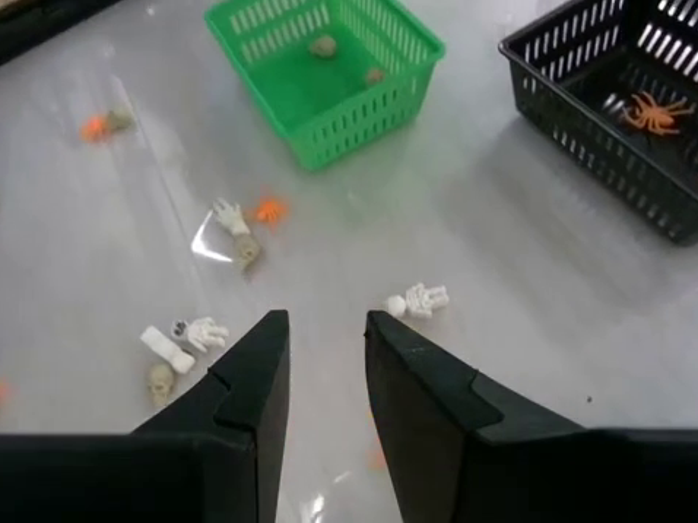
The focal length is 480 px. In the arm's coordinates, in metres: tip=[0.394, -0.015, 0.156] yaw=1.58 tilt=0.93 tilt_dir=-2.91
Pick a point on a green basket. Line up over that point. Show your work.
Green basket: pixel (326, 63)
Where the gripper would land: (401, 449)
Error right in the picture ≈ -0.025 m
Error up in the picture ≈ 0.286 m
Picture right, in the arm's axes = (cos(yaw), sin(yaw)) = (cos(1.58), sin(1.58)) = (-0.009, 1.000)
Picture up, in the arm's axes = (-sin(yaw), cos(yaw)) = (-1.000, -0.009)
Move = error right × picture right + error up × picture up = -0.025 × (-0.009, 1.000) + 0.286 × (-1.000, -0.009) = (-0.286, -0.028) m
New position = tip + move = (0.394, -0.015) + (-0.286, -0.028) = (0.108, -0.043) m
Length of the move = √((-0.286)² + (-0.028)²) = 0.287 m
Lined up already (within 0.02 m)? 0.287 ≥ 0.02, so no
